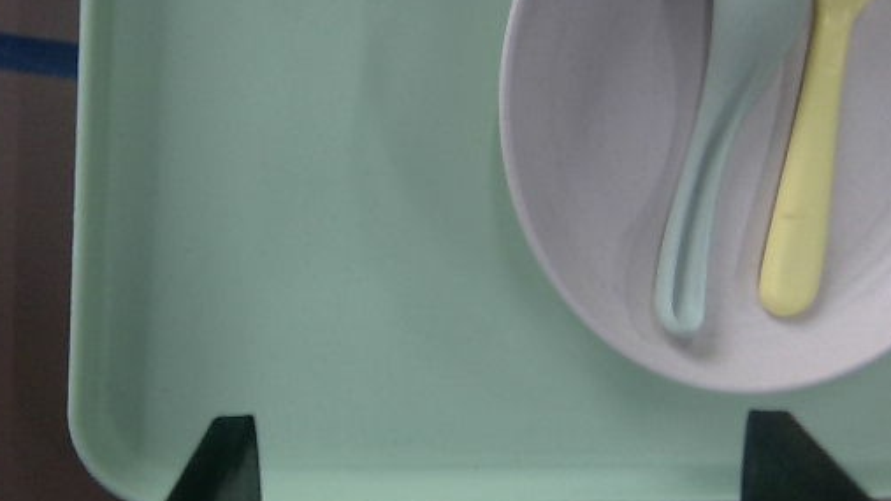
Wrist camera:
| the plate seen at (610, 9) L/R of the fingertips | Right |
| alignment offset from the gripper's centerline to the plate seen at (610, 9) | 3.9 centimetres right, 8.9 centimetres up |
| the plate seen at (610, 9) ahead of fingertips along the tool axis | 11.6 centimetres |
